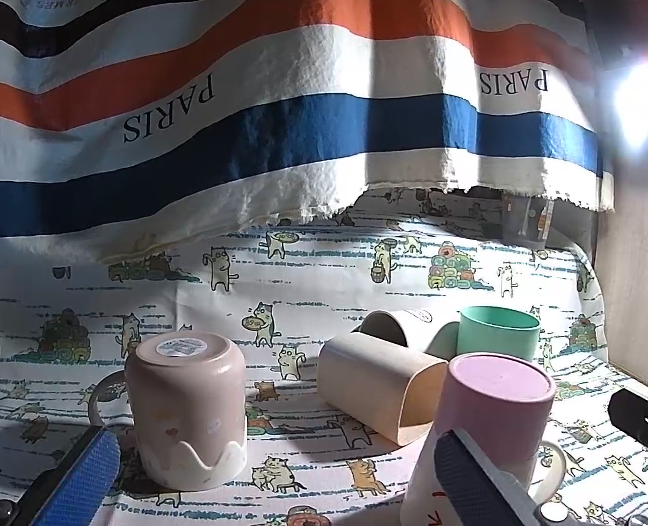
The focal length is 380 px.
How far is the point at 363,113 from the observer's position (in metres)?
0.395

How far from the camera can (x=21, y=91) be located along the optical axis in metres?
0.309

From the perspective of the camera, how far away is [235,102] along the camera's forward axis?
0.315 m

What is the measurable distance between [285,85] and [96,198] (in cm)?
22.0

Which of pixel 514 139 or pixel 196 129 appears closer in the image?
pixel 196 129

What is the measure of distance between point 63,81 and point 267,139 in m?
0.279

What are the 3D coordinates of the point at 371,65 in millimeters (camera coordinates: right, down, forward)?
(60, -230, 391)

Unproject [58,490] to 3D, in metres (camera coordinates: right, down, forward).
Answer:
(-0.061, 0.051, 0.058)

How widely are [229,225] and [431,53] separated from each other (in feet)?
0.996

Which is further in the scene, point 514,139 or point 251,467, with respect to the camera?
point 514,139

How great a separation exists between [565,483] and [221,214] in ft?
1.215

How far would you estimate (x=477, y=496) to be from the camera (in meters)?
0.077

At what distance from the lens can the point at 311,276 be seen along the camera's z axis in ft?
1.444

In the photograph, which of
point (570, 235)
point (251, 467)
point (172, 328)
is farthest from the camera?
point (570, 235)

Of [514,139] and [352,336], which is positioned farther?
[514,139]

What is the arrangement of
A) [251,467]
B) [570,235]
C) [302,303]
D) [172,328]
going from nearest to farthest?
[251,467] < [172,328] < [302,303] < [570,235]

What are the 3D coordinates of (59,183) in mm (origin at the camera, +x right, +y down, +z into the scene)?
(-277, -99, 325)

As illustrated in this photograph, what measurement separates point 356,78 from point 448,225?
29.5 cm

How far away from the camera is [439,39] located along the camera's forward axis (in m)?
0.371

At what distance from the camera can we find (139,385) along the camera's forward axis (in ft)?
0.638

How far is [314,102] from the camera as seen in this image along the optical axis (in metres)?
0.320

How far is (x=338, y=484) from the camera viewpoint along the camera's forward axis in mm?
226

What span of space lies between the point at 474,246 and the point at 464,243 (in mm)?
16
